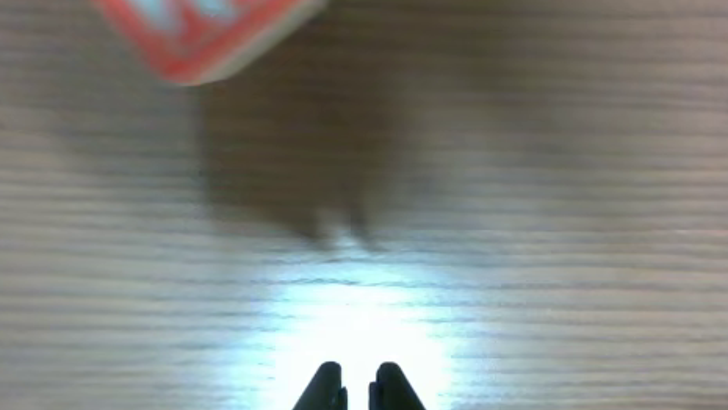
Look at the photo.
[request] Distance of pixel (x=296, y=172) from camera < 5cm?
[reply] No.
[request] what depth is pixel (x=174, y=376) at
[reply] Depth: 12.8cm.
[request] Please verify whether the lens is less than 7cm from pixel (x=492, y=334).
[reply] No.
